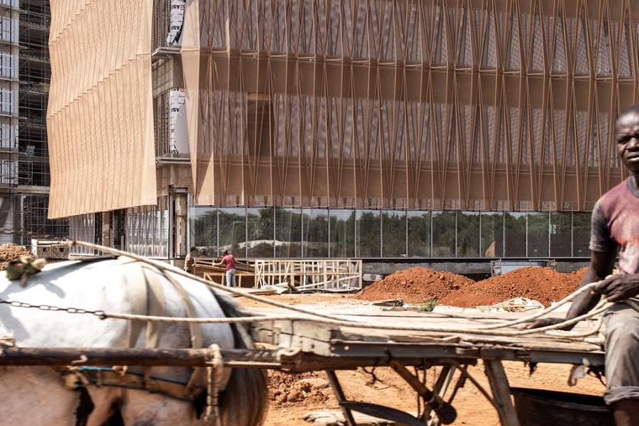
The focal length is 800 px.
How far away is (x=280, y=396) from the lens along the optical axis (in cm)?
981

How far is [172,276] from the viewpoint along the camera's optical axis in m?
4.35

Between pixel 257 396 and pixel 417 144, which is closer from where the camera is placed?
pixel 257 396

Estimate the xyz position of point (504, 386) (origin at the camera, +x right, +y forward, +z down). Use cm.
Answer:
(93, 408, 88)

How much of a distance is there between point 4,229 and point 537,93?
29.4m

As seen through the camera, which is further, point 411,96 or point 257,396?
point 411,96

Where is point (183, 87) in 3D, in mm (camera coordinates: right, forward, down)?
(-5227, 30610, -4812)

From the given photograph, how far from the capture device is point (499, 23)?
34.4 metres

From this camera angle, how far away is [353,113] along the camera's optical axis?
1272 inches

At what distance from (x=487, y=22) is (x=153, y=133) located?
14.7m

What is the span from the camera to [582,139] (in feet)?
116

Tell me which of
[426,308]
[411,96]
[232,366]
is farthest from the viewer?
[411,96]

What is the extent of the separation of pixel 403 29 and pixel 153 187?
39.5 feet

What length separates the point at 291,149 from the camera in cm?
3130

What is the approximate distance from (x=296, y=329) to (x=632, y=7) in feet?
119

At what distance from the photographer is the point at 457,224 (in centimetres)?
3441

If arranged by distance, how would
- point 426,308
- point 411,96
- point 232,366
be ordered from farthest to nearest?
point 411,96
point 426,308
point 232,366

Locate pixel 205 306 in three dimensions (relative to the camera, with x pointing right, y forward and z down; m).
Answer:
(-0.63, 4.34, 0.51)

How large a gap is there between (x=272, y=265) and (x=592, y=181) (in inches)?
618

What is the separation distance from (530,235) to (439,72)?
832 centimetres

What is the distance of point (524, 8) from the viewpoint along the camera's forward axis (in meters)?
34.7

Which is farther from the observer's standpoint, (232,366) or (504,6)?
(504,6)

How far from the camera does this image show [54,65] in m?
43.6
